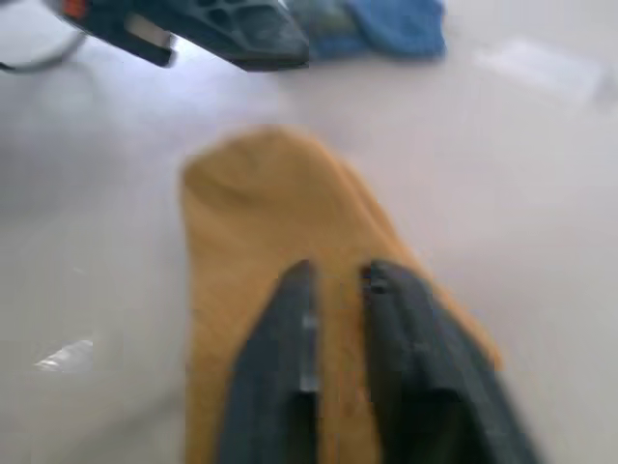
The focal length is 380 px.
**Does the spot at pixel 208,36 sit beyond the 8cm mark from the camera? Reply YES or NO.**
YES

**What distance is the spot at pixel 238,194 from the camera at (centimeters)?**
14.7cm

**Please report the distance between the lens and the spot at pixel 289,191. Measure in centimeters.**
14.0cm

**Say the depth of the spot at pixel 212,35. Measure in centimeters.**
15.8cm

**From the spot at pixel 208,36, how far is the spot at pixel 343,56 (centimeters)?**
15.4cm

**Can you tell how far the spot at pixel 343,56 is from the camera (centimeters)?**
28.6cm

